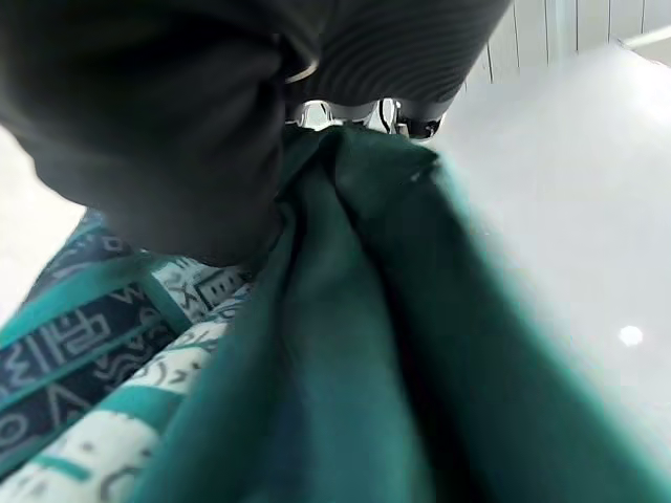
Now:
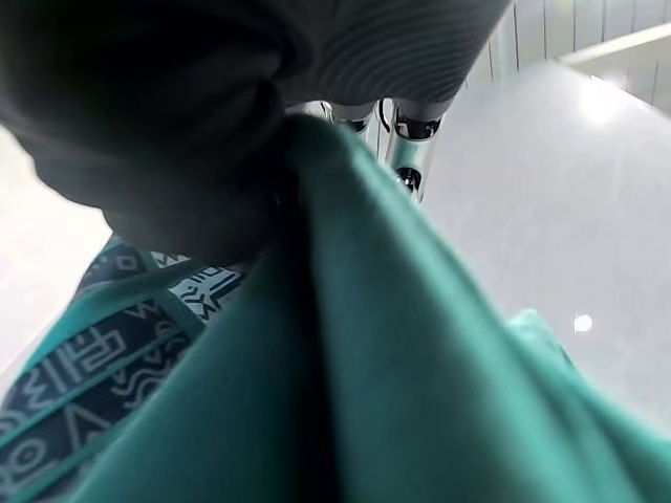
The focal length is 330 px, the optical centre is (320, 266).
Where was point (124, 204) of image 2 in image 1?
on the gripper
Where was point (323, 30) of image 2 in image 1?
on the gripper
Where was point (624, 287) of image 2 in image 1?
out of view
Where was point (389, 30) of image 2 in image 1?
on the gripper
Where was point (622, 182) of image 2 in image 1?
out of view
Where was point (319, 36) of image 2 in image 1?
on the gripper
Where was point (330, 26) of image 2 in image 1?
on the gripper
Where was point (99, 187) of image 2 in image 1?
on the gripper
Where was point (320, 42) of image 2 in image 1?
on the gripper
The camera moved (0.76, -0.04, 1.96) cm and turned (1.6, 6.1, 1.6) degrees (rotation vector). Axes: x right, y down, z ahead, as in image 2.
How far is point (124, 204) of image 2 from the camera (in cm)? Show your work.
Same point in image 1: it moves with the camera, so can't triangulate
Depth ≈ 6.7 cm
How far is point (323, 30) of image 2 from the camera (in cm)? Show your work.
Same point in image 1: it moves with the camera, so can't triangulate
Depth ≈ 6.0 cm
